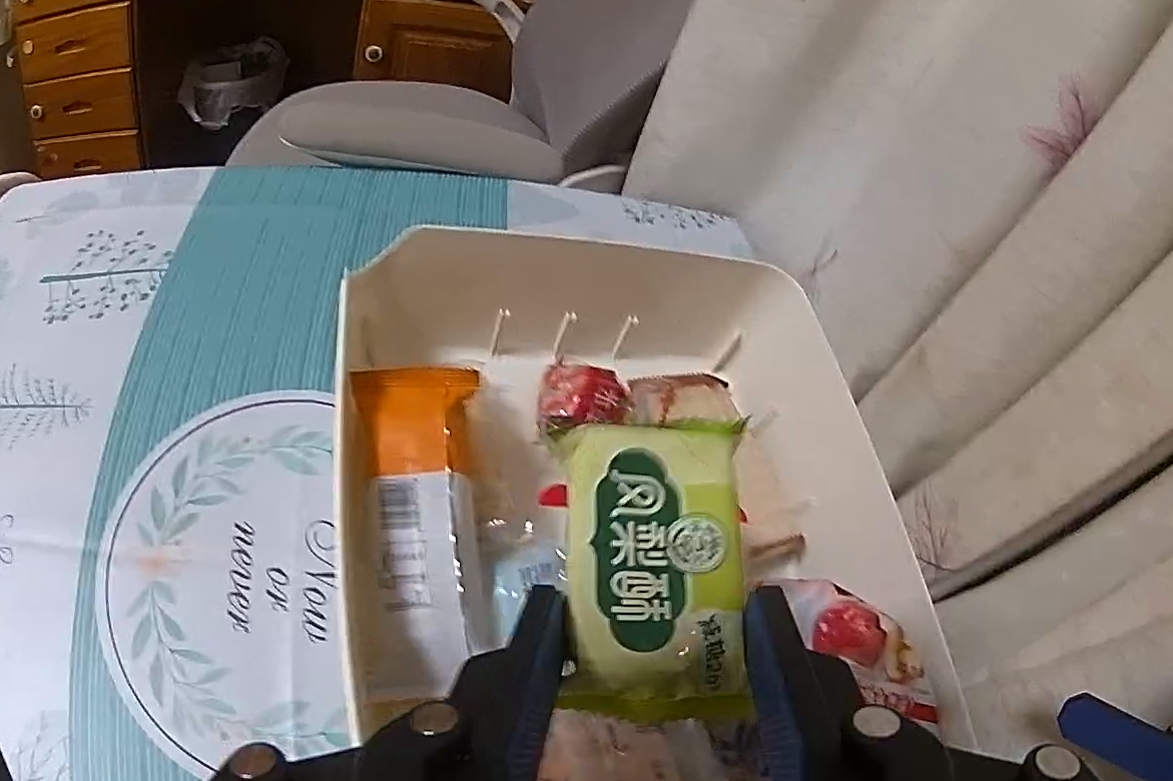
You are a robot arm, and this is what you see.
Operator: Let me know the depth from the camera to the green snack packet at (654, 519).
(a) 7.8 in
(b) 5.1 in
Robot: b
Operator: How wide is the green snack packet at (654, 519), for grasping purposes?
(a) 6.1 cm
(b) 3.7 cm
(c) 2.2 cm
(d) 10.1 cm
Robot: b
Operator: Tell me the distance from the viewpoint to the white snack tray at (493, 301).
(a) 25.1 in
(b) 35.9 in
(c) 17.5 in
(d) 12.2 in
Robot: d
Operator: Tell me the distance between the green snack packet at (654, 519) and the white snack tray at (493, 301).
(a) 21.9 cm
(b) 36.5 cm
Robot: a
